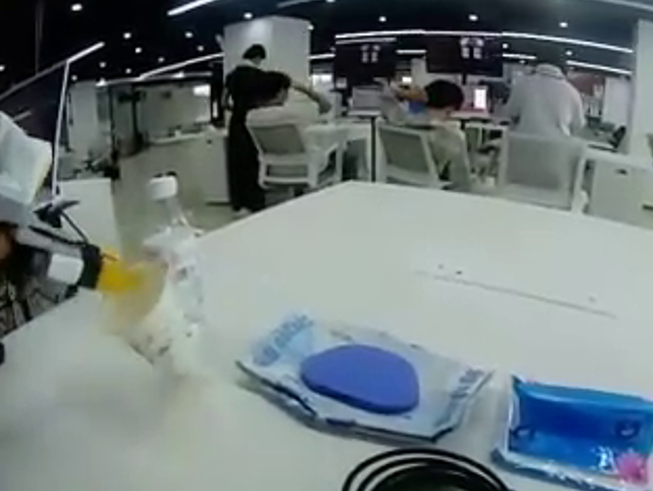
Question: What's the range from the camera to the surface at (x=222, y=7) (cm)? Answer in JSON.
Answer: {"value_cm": 543.3}

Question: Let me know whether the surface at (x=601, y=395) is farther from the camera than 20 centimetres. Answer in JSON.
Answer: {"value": true}

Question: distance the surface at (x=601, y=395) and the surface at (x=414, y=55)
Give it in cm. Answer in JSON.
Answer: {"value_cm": 376.7}

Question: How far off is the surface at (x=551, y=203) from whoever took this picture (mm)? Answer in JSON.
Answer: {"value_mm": 2152}

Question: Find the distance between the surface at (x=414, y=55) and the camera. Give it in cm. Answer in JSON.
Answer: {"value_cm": 355.3}

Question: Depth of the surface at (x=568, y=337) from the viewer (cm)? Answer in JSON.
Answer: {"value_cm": 44.0}

